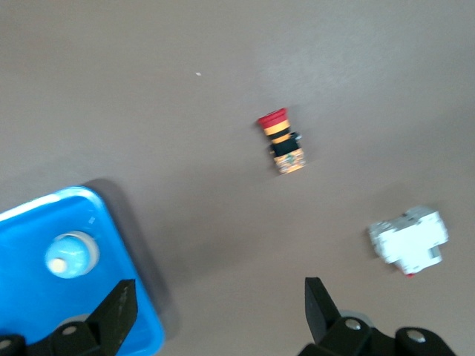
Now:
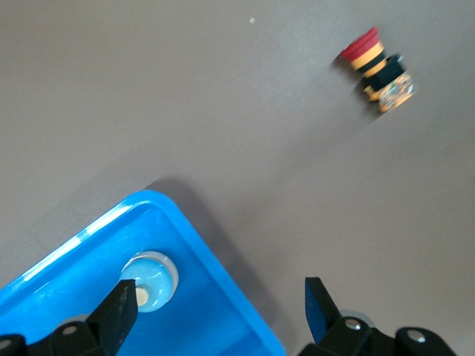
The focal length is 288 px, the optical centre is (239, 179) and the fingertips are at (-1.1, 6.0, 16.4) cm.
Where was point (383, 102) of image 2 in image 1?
[279, 166]
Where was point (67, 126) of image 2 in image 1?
[33, 118]
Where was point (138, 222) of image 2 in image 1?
[74, 208]
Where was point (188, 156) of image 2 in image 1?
[125, 166]
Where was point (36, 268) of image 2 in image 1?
out of view
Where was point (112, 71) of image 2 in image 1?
[80, 85]
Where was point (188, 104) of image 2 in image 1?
[133, 126]
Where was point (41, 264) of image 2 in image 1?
out of view
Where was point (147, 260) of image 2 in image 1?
[74, 239]
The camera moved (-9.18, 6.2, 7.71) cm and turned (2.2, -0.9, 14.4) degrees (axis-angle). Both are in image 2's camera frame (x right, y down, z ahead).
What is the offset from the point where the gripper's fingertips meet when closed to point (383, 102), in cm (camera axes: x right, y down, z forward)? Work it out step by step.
Match in image 1: (279, 166)
Lens distortion: small
Without the rotation = (279, 166) rotated by (-2.2, 0.9, -14.4) degrees = (280, 167)
Shift in x = 280 - 383 = -103 px
Pixels from centre = 280 - 239 = 41 px
Depth = (focal length * move right - pixels from centre * move ahead) / shift = (288 * (-9.18) - 41 * 7.71) / (-103) = (-2643.84 - 316.11) / (-103) = -2959.95 / (-103) = 28.7 cm
Right of the camera ≈ 14.5 cm
Down from the camera ≈ -7.7 cm
From the fingertips = (right, down, depth) - fingertips = (14.5, -7.7, 28.7) - (-1.1, 6.0, 16.4) = (15.6, -13.7, 12.3) cm
Between the fingers? no
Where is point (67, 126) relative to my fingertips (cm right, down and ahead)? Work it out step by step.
Match in image 1: (33, 118)
Lens distortion: small
Without the rotation = (33, 118) rotated by (-2.2, 0.9, -14.4) degrees = (33, 182)
Shift in y = 182 - 126 = 56 px
Pixels from centre = 182 - 179 = 3 px
Depth = (focal length * move down - pixels from centre * move ahead) / shift = (288 * 6.2 - 3 * 7.71) / 56 = (1785.6 - 23.13) / 56 = 1762.47 / 56 = 31.5 cm
Right of the camera ≈ -19.0 cm
Down from the camera ≈ -5.9 cm
From the fingertips = (right, down, depth) - fingertips = (-19.0, -5.9, 31.5) - (-1.1, 6.0, 16.4) = (-17.9, -11.9, 15.1) cm
Between the fingers? no
